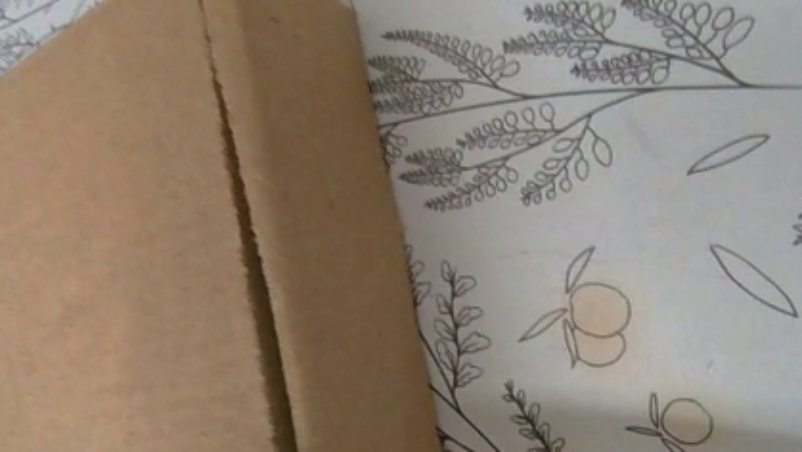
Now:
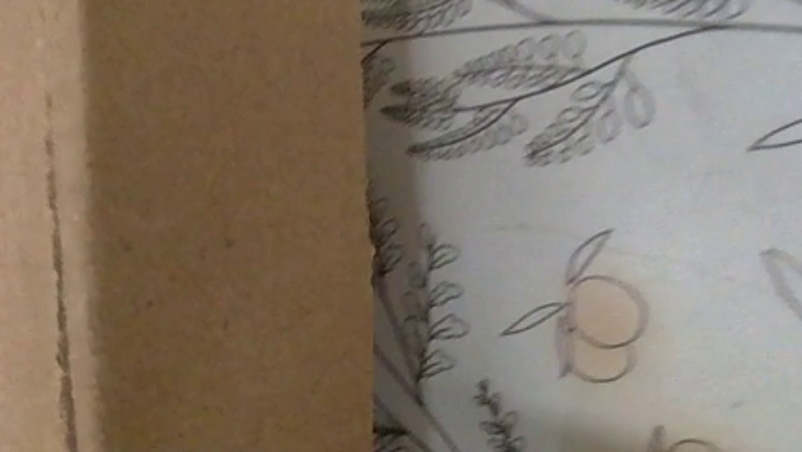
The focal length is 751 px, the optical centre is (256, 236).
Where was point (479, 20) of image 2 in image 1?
[471, 100]
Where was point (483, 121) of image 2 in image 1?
[484, 176]
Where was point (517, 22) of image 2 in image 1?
[501, 99]
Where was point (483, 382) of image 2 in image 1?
[508, 382]
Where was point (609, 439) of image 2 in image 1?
[617, 411]
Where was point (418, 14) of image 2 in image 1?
[423, 100]
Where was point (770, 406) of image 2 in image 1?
[733, 362]
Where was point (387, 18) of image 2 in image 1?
[398, 105]
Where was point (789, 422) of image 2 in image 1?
[749, 371]
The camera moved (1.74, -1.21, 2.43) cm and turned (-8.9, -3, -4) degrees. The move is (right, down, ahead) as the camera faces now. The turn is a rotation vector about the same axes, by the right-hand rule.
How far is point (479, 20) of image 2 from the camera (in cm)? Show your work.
Same point in image 1: (471, 100)
Lens distortion: small
With the camera's turn undone = (471, 100) rotated by (8.9, 3, 4) degrees = (538, -10)
Parallax in x = 538 − 479 = 59 px
Pixels from centre = 538 − 256 = 282 px
Depth = (focal length × move right − pixels from centre × move ahead) / parallax = (751 × 1.74 − 282 × 2.43) / 59 = (1306.74 − 685.26) / 59 = 621.48 / 59 = 10.5 cm
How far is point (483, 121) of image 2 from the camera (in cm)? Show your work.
Same point in image 1: (484, 176)
Lens distortion: small
With the camera's turn undone = (484, 176) rotated by (8.9, 3, 4) degrees = (542, 72)
Parallax in x = 542 − 483 = 59 px
Pixels from centre = 542 − 256 = 286 px
Depth = (focal length × move right − pixels from centre × move ahead) / parallax = (751 × 1.74 − 286 × 2.43) / 59 = (1306.74 − 694.98) / 59 = 611.76 / 59 = 10.4 cm
